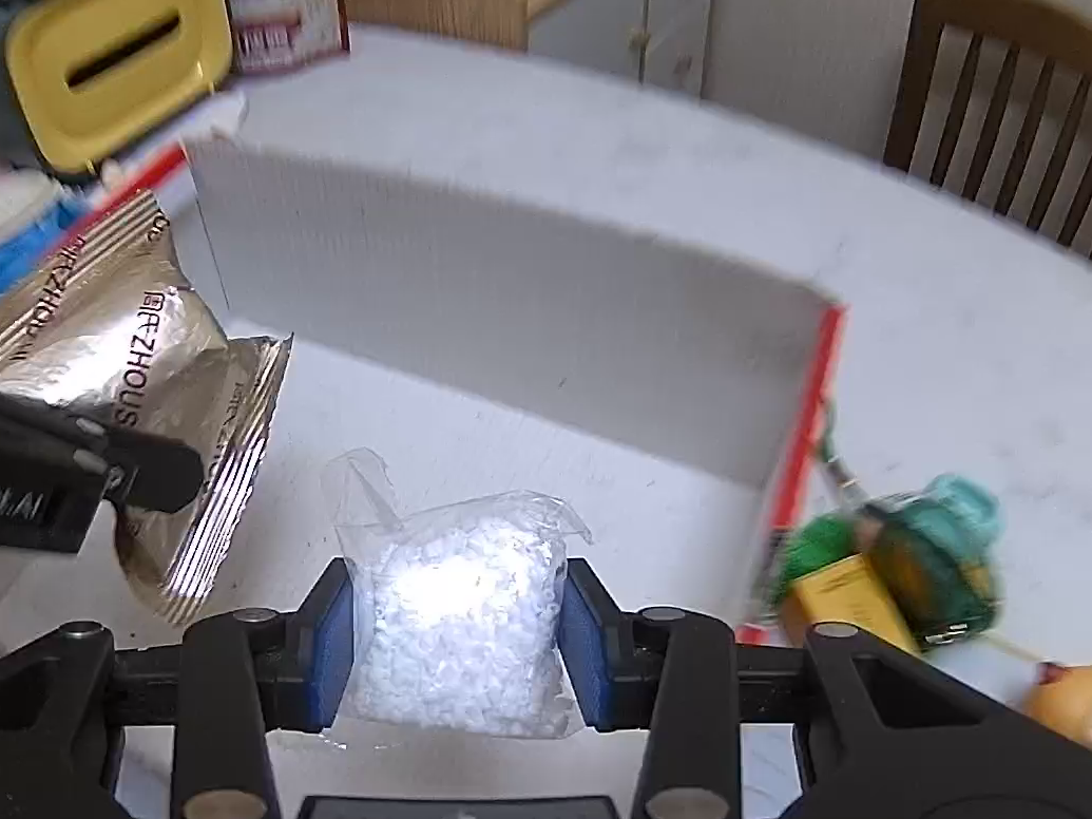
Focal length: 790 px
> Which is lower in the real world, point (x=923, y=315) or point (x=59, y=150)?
Point (x=923, y=315).
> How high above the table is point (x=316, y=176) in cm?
Approximately 9.9 centimetres.
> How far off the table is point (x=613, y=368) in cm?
Approximately 4.5 centimetres.
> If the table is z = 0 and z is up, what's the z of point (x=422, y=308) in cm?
Approximately 4.4 centimetres.
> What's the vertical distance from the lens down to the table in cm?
Approximately 27.3 centimetres.
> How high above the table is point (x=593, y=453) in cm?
Approximately 0.0 centimetres.
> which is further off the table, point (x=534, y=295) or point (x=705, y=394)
Point (x=534, y=295).
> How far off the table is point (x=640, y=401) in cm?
Approximately 3.2 centimetres.
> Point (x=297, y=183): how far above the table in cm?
Approximately 9.4 centimetres.
